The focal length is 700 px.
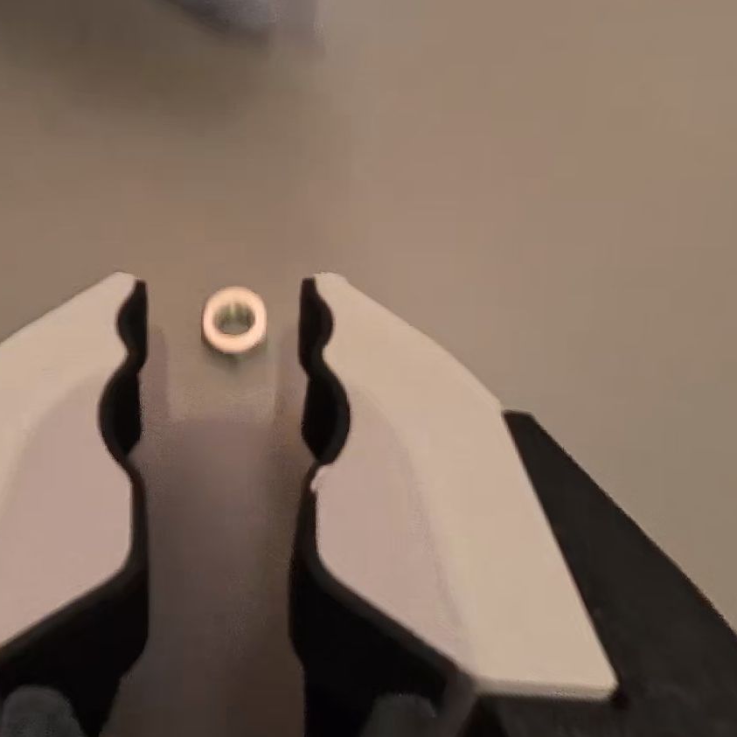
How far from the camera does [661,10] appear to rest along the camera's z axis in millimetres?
238

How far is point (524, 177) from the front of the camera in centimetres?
21.0

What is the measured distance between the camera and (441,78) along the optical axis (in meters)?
0.221

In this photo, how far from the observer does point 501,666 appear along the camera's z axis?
6.9cm

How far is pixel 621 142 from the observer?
21.8 cm

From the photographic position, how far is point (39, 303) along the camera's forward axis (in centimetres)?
17.9

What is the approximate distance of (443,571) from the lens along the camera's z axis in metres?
0.076

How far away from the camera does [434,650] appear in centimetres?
6.9
